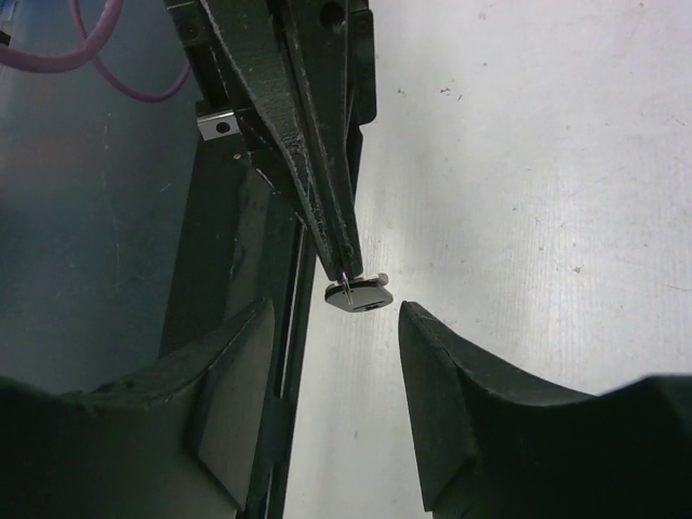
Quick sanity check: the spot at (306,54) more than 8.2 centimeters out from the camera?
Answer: yes
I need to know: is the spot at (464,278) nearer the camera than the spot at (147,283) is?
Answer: yes
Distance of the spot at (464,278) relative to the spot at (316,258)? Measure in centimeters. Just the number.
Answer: 13.6
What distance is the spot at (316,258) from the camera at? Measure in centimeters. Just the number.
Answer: 40.3
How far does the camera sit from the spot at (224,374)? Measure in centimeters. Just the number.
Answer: 8.7
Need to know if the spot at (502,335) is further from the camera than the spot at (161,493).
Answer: yes
